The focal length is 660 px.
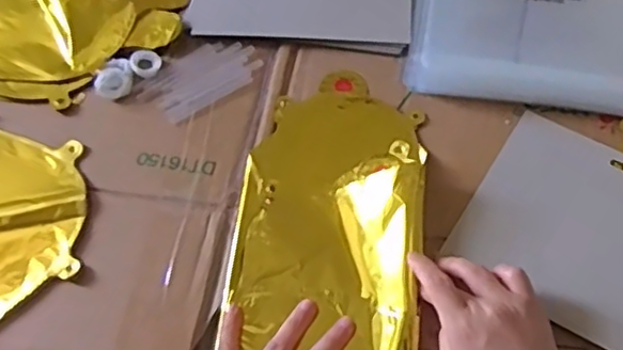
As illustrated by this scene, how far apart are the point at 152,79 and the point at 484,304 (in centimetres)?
34.9

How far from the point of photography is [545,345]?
41.5 cm

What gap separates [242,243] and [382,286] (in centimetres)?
11.4

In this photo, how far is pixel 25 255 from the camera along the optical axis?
0.52 meters

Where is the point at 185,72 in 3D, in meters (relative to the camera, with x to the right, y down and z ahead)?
(-0.108, -0.089, 0.605)

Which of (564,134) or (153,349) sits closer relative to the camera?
(153,349)

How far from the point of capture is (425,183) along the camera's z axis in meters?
0.52

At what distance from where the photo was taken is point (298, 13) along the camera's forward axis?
2.104 ft

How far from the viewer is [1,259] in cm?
51.7

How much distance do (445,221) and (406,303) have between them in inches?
3.16

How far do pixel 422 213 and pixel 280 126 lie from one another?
14.7 centimetres

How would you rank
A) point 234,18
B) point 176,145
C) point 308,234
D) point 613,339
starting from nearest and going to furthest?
point 613,339
point 308,234
point 176,145
point 234,18

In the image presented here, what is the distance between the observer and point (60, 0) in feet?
2.07

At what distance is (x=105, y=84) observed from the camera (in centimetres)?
58.9

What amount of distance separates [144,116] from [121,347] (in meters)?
0.20

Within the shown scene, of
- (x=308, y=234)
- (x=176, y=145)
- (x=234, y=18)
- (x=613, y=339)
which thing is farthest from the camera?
(x=234, y=18)

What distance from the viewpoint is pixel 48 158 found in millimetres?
565

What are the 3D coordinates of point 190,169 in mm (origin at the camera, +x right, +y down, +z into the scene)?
(-97, -4, 557)

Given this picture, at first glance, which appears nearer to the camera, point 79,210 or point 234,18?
point 79,210

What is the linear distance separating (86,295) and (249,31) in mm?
274

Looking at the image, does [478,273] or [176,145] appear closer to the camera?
[478,273]

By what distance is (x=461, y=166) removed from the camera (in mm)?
536

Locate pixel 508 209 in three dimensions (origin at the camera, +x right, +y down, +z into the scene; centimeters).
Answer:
(15.8, 2.8, 51.4)
